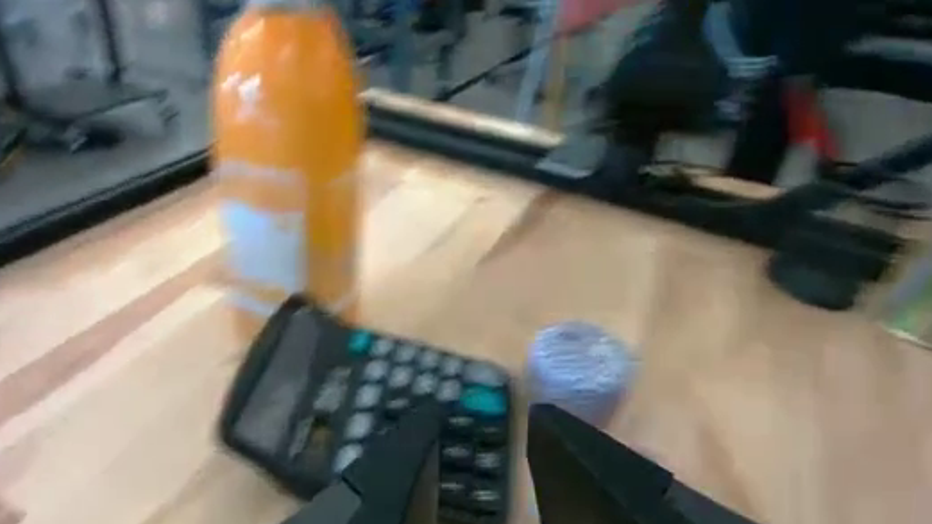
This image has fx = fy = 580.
Work out how far the black calculator @ (376, 403) is from the camera's viewpoint. [mm] Number only.

311

How much lateral travel brings the tool tip in line with the black calculator @ (376, 403)? [mm]

left by 41

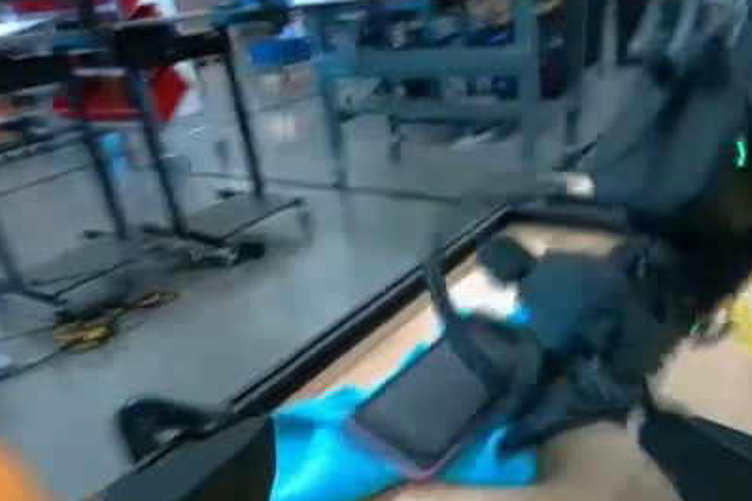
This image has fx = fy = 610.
Work out how far the cloth @ (331, 462) is from the camera's viewpoint. [mm] Number only.

367

How much lateral travel brings the tool tip in line with the cloth @ (331, 462)? [mm]

left by 64

